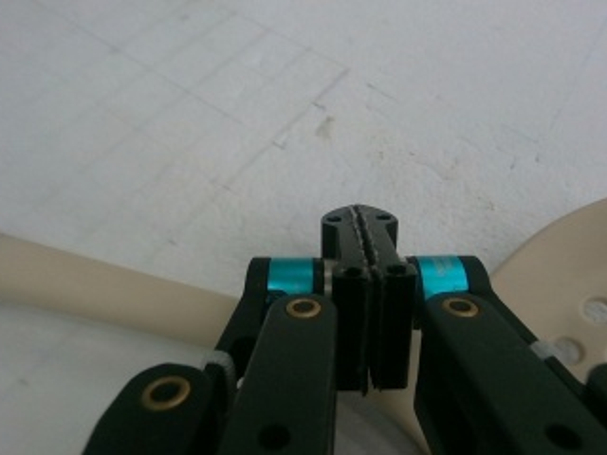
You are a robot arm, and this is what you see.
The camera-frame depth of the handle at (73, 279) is 9 cm.
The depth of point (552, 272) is 10 cm.
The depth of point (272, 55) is 16 cm.
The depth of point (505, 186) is 13 cm.
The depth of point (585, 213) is 11 cm.
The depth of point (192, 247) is 12 cm.
